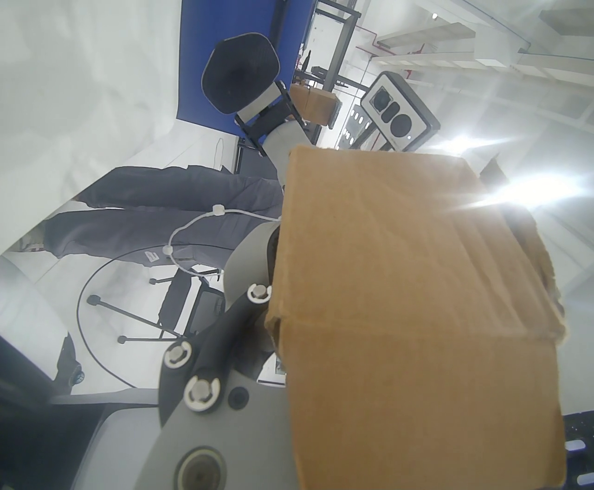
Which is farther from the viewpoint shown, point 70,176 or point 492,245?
point 70,176

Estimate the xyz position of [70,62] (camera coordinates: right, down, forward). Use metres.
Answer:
(-0.188, -0.156, 0.169)

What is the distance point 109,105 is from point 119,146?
50 millimetres

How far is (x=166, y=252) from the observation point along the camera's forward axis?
73.2 centimetres

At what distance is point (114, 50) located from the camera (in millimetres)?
213

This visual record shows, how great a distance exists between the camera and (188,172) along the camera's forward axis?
922mm

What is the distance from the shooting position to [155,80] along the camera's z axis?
30.6cm

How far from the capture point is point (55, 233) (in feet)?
2.483

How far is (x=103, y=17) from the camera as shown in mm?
183

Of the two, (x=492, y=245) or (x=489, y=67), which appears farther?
(x=489, y=67)

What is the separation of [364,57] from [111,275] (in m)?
7.189

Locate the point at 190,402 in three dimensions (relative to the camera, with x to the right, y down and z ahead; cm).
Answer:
(-2.5, 4.1, 5.5)

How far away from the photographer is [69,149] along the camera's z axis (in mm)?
197

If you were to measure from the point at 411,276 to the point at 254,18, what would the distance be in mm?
536

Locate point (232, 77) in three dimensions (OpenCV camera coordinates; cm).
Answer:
(-4.1, -12.1, 15.6)

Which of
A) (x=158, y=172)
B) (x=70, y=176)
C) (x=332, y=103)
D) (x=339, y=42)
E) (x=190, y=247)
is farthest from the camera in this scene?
(x=339, y=42)

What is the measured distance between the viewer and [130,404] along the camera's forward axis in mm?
358

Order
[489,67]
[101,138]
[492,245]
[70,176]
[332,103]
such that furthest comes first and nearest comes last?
[489,67] → [332,103] → [101,138] → [70,176] → [492,245]

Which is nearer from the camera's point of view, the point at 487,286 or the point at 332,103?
the point at 487,286

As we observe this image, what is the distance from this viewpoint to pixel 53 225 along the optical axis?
0.760m

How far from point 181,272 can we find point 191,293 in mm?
380

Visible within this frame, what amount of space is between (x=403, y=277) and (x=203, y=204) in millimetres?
922

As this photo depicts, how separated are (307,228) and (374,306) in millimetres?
31
